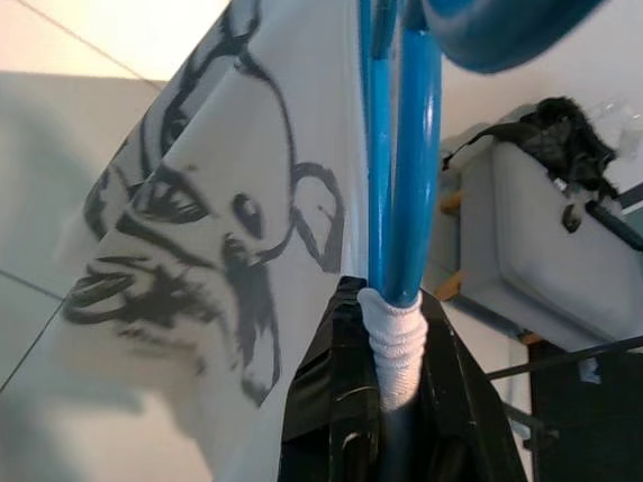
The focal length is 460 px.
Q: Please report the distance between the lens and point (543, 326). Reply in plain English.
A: From where the picture was taken, point (543, 326) is about 40.3in away.
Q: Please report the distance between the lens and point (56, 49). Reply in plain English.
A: From where the picture was taken, point (56, 49) is about 36.2in away.
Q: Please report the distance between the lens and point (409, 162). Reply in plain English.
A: From where the picture was taken, point (409, 162) is about 2.5in away.
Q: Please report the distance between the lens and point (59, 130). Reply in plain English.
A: From where the picture was taken, point (59, 130) is about 33.9in away.
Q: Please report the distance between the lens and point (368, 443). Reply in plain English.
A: From where the picture was taken, point (368, 443) is about 2.4in away.
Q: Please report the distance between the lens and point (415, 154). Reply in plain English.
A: From where the picture was taken, point (415, 154) is about 2.5in away.
